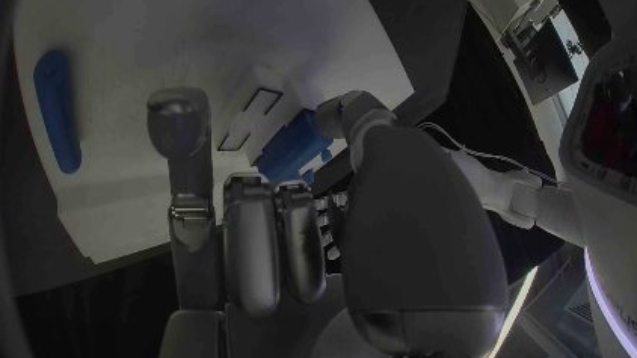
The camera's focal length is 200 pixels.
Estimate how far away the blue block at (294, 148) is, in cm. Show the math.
Actual size ≈ 2.8 cm
Edge pixels: (277, 133), (308, 161)
Apparent size = √((308 - 277)² + (161 - 133)²) = 42 px
Distance = focal length · actual size / apparent size = 200 · 2.8 / 42 = 13.3 cm
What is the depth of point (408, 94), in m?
0.305
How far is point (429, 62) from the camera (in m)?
0.242
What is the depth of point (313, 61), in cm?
12.8
